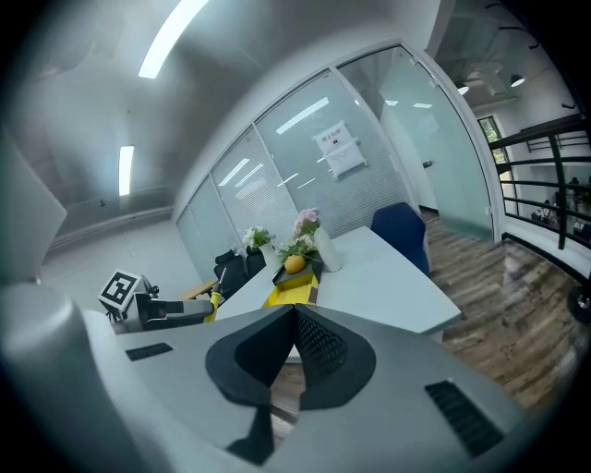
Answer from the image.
depth to pixel (404, 185): 1.03 m
shallower of pixel (259, 204) and pixel (371, 210): pixel (371, 210)
pixel (226, 202) depth (from camera): 2.00 m
pixel (171, 265) depth from viewpoint: 2.75 m
